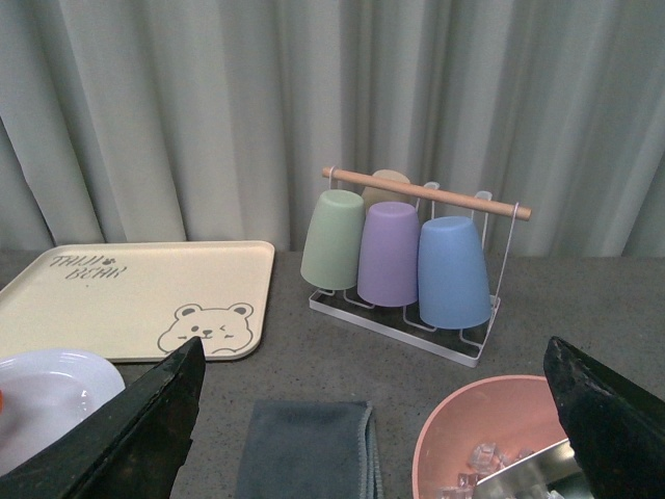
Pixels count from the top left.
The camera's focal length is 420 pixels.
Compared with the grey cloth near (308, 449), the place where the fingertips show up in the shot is higher.
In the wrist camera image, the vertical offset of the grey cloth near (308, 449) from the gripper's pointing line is 27.5 cm down.
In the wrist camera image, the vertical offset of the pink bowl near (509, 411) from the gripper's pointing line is 21.1 cm down.
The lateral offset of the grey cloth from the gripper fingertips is 3.1 cm left.
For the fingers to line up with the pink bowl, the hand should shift 13.7 cm right.
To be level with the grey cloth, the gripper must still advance 16.2 cm.
